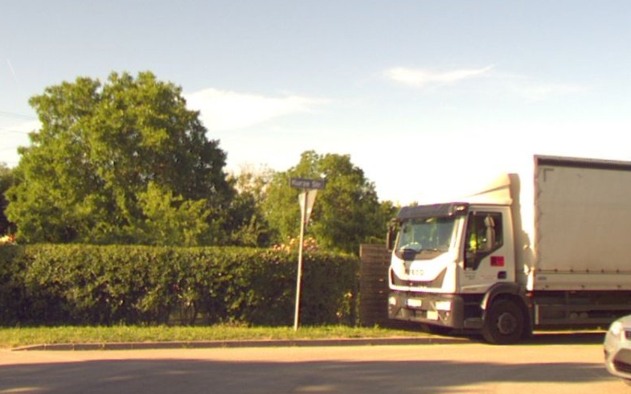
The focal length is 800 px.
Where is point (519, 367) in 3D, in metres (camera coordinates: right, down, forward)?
(2.85, 2.39, 12.09)

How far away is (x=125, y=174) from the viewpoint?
4965 centimetres

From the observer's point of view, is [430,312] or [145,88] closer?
[430,312]

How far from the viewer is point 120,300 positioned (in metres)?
15.7

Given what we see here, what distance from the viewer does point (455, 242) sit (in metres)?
18.1

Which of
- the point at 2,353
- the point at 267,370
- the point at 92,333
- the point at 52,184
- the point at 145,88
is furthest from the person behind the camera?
the point at 145,88

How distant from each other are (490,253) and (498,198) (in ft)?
3.87

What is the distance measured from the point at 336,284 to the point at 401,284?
137 cm

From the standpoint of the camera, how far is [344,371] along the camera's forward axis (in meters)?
11.2

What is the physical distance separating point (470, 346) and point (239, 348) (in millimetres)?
4913

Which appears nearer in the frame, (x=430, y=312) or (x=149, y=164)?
(x=430, y=312)

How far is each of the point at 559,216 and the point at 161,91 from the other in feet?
146

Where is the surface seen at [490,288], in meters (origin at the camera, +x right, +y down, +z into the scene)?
(3.27, 1.71, 16.14)

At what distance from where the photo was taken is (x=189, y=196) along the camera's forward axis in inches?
2102

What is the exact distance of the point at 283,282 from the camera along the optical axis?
16.6 m

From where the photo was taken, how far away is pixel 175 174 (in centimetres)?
5478

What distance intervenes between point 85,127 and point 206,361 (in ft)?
127

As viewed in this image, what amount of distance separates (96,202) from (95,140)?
4.19m

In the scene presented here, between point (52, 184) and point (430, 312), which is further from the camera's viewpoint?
point (52, 184)

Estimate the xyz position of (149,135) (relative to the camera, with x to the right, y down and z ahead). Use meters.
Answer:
(-10.74, -3.93, 51.41)

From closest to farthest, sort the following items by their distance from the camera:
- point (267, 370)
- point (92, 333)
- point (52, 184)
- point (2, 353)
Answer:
1. point (267, 370)
2. point (2, 353)
3. point (92, 333)
4. point (52, 184)

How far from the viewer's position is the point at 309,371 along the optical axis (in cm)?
1117

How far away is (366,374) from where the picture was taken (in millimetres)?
10890
